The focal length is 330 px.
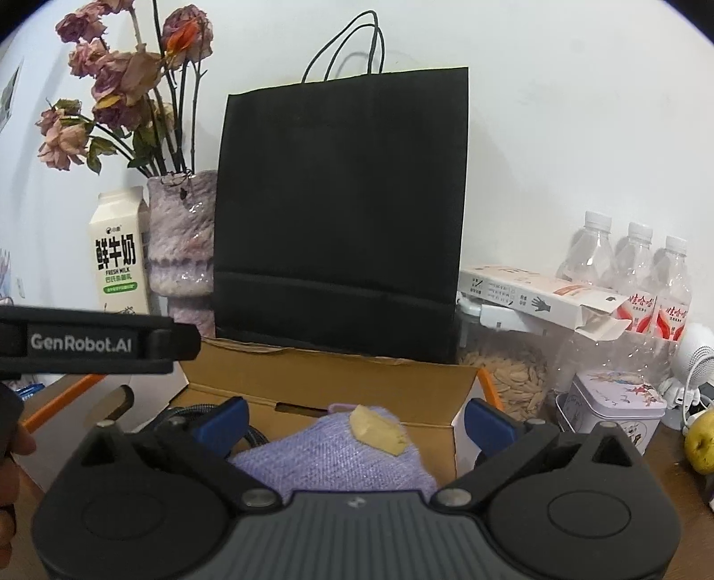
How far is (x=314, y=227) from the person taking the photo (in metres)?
0.289

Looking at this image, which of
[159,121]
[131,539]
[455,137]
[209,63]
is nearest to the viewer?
[131,539]

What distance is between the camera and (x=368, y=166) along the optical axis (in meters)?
0.255

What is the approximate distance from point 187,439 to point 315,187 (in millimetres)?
253

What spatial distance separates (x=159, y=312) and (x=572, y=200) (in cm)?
54.0

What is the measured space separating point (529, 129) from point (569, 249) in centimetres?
14.6

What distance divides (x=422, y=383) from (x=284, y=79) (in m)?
0.412

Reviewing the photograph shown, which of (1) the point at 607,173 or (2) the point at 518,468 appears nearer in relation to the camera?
(2) the point at 518,468

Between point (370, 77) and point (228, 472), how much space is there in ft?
0.979

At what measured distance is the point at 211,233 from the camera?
341 mm

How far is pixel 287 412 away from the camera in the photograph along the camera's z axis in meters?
0.316

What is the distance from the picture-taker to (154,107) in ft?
0.872

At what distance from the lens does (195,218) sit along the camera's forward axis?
32.5cm

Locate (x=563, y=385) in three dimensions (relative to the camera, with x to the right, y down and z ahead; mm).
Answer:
(217, 66, 297)

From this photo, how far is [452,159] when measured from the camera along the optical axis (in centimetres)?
22.4

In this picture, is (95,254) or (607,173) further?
(95,254)

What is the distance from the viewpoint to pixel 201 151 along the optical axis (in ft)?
1.367

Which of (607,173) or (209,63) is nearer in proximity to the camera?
(607,173)

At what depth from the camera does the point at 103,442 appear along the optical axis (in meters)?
0.064

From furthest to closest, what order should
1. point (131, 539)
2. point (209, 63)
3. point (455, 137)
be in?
point (209, 63), point (455, 137), point (131, 539)

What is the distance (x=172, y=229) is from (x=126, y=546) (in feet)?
1.188

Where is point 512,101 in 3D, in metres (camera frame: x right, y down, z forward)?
(0.176, -0.250, 0.285)

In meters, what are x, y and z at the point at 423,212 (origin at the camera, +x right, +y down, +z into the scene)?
(0.052, -0.087, 0.249)
